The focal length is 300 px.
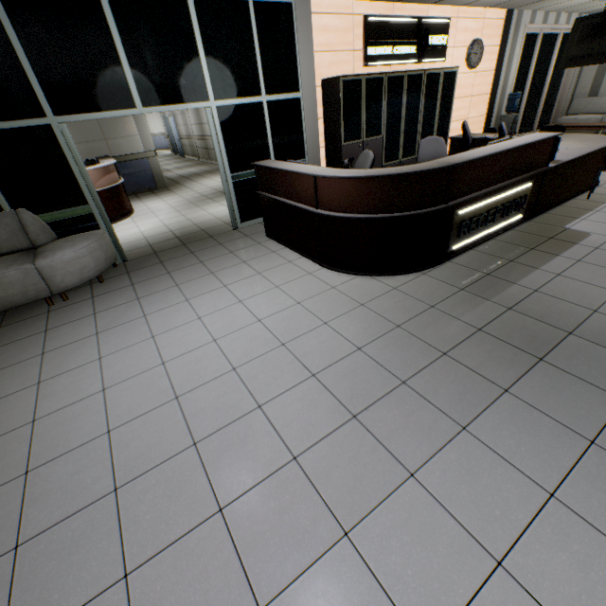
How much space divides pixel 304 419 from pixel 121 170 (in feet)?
33.9

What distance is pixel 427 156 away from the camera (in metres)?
5.17

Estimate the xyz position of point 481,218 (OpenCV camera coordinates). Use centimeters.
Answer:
(233, -111, 395)

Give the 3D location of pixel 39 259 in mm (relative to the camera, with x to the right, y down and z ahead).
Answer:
(-3250, -531, 3734)

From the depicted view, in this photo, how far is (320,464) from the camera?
1.88 metres

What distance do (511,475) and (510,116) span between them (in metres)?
10.3

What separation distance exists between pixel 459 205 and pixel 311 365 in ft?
8.65

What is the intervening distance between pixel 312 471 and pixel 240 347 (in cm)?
137

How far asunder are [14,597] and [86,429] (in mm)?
955

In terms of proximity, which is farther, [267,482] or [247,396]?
[247,396]

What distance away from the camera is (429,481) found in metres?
1.73

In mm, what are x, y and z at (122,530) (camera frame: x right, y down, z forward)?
(-1001, 1263, 1681)

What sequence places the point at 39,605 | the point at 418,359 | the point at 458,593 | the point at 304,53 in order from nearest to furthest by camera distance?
1. the point at 458,593
2. the point at 39,605
3. the point at 418,359
4. the point at 304,53

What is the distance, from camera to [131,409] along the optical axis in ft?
7.84

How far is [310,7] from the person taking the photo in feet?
16.2

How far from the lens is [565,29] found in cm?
912

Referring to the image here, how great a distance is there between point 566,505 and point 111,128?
1173cm

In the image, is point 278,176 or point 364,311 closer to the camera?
point 364,311

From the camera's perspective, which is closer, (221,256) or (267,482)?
(267,482)

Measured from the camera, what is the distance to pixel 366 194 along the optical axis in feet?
10.7

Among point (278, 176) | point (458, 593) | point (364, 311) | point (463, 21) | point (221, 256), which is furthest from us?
point (463, 21)

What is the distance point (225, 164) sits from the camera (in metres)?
5.24

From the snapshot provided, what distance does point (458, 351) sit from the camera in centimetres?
256
